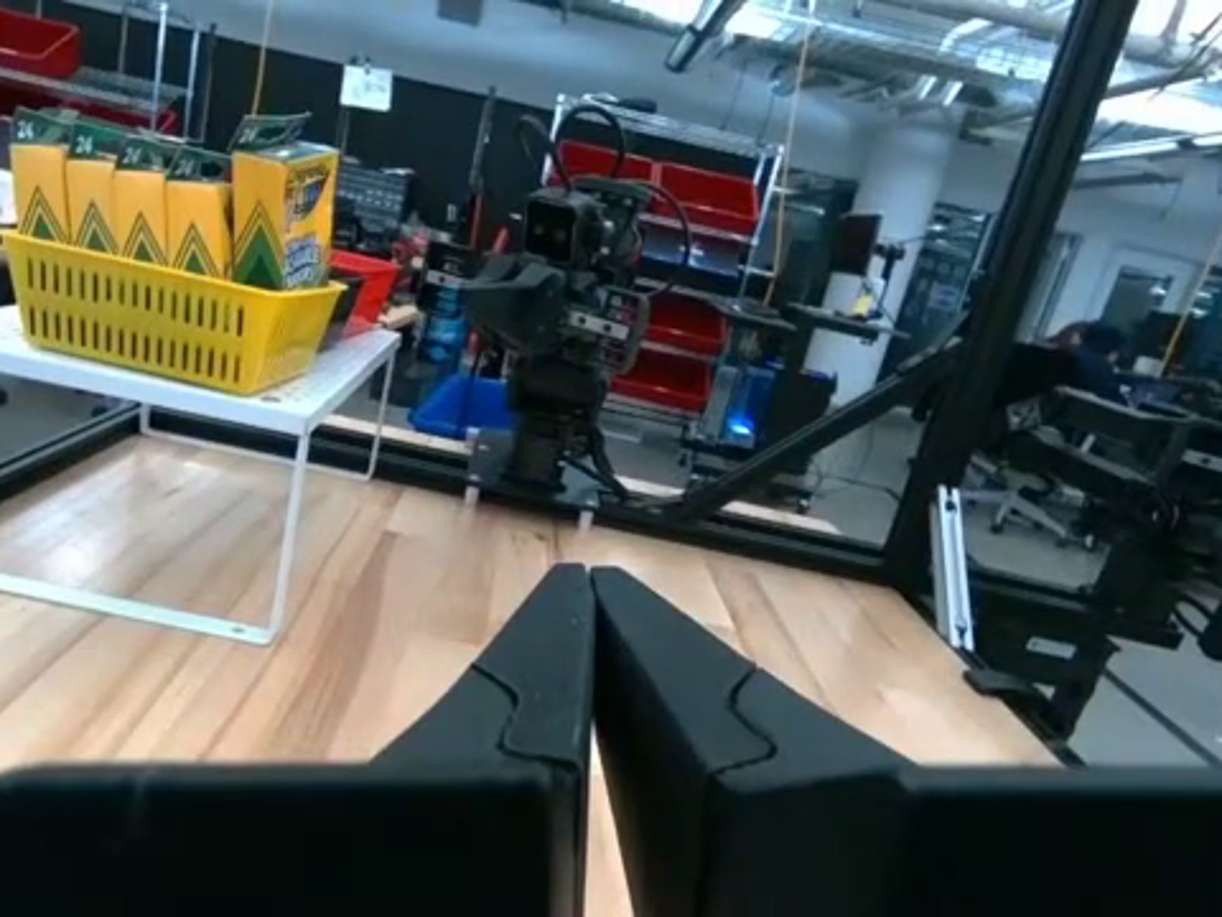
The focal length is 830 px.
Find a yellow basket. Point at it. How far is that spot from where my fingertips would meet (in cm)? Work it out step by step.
Where the fingertips would meet: at (592, 610), depth: about 11.0 cm
Yellow basket: at (222, 334), depth: about 41.8 cm
Forward = object depth - fingertip depth = 41.8 - 11.0 = 30.8 cm
Right of the fingertips: about -15.9 cm
Down from the fingertips: about -8.6 cm
Straight-line distance = sqrt(forward^2 + right^2 + down^2) = sqrt(30.8^2 + (-15.9)^2 + (-8.6)^2) = 35.7 cm
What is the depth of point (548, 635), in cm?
8.3
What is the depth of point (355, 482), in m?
0.745
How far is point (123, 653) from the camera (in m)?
0.427
